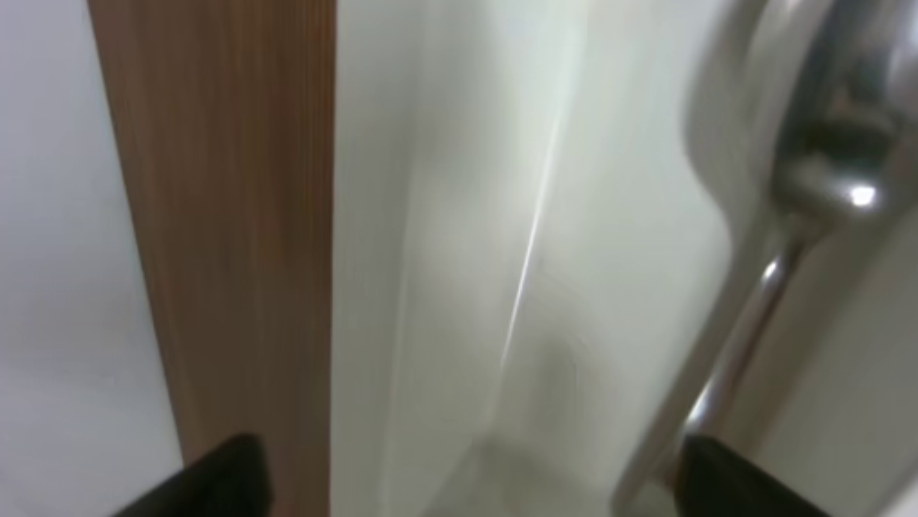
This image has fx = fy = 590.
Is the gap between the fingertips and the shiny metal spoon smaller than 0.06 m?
No
